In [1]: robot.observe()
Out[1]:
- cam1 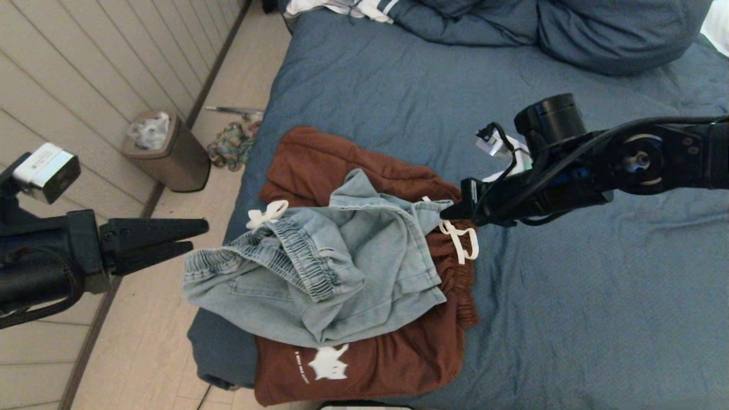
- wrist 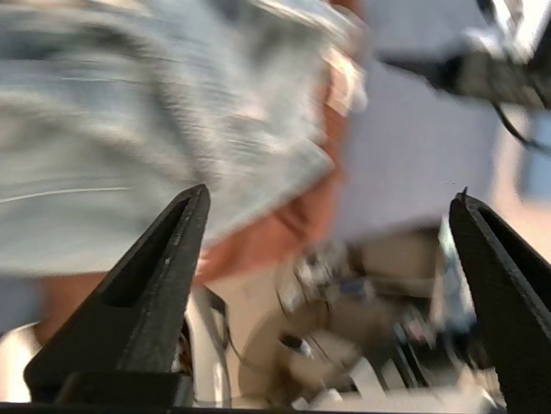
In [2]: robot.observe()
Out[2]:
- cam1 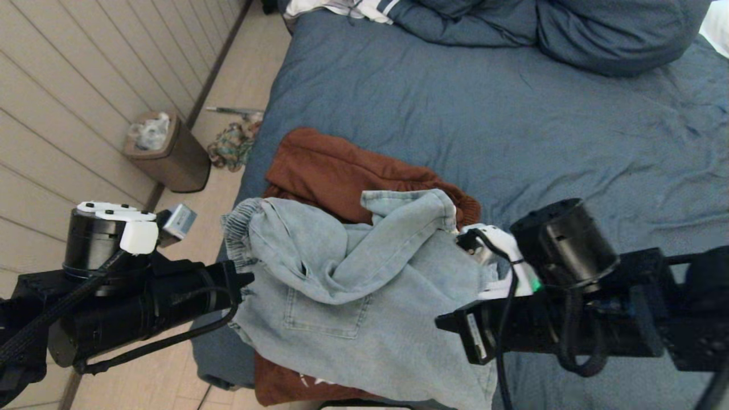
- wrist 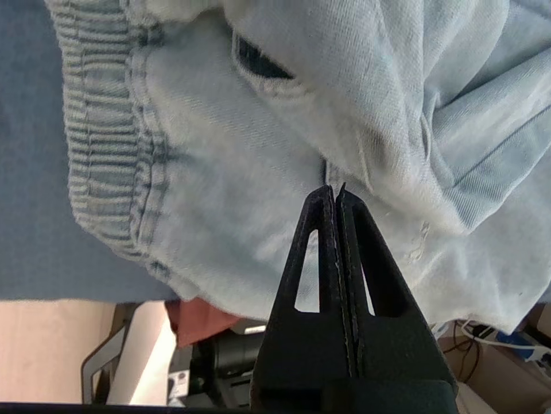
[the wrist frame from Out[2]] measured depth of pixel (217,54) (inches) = 7
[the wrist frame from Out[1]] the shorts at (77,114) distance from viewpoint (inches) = 11
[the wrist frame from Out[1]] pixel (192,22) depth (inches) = 13
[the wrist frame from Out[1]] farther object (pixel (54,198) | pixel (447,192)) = pixel (447,192)
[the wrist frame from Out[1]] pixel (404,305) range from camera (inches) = 60
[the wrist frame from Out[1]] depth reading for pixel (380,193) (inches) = 28
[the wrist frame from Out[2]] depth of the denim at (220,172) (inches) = 8
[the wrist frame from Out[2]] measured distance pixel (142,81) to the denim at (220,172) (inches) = 2
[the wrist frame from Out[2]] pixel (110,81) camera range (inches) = 7
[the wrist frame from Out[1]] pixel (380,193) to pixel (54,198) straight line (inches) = 22
